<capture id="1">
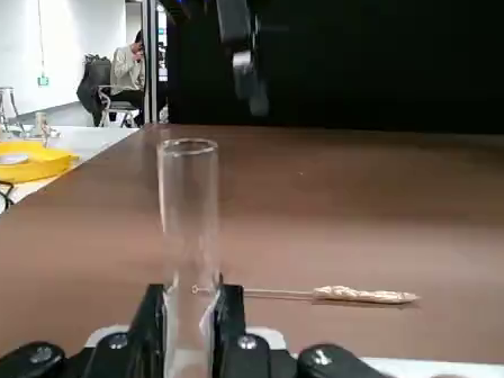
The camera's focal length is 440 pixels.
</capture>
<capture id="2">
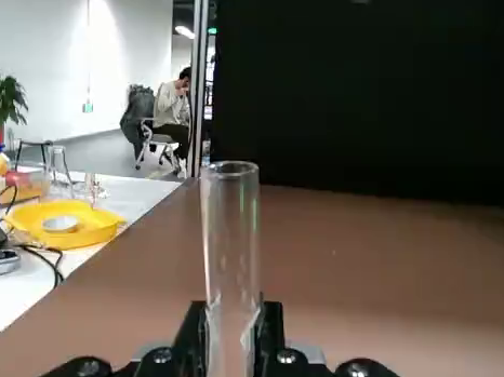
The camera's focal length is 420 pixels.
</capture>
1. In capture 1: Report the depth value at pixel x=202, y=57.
Estimated at 1.289 m.
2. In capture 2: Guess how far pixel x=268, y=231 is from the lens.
Approximately 0.911 m.
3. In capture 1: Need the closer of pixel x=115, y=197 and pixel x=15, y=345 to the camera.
Pixel x=15, y=345 is the nearer one.
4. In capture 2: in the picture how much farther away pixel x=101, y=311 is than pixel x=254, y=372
Pixel x=101, y=311 is farther by 0.419 m.
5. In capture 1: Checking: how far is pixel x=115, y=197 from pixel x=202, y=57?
Around 0.772 m, point to point.
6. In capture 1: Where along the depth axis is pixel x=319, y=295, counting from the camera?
Estimated at 0.400 m.
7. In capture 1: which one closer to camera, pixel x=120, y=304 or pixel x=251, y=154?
Pixel x=120, y=304 is closer to the camera.
